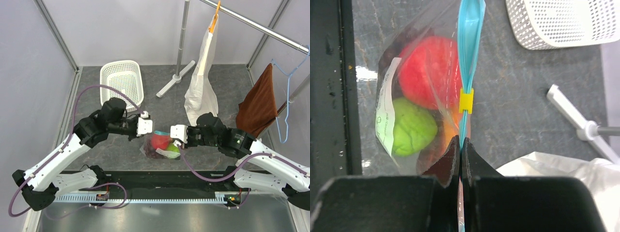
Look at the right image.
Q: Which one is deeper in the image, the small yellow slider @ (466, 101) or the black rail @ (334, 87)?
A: black rail
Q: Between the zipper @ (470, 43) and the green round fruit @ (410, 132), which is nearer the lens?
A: zipper
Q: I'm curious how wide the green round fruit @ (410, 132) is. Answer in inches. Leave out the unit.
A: 1.7
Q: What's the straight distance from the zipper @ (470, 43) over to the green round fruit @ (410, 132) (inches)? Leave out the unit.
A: 4.8
